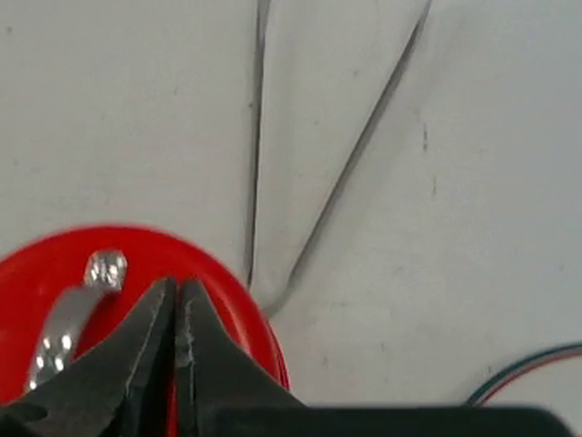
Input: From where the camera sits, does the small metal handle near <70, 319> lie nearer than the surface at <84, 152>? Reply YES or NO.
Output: YES.
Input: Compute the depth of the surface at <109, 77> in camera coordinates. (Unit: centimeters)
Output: 45.4
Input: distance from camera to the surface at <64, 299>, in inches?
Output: 6.5
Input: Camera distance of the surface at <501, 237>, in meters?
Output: 0.387
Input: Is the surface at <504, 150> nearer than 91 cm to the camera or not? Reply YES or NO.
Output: YES.
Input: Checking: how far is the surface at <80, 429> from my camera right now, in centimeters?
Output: 6.7
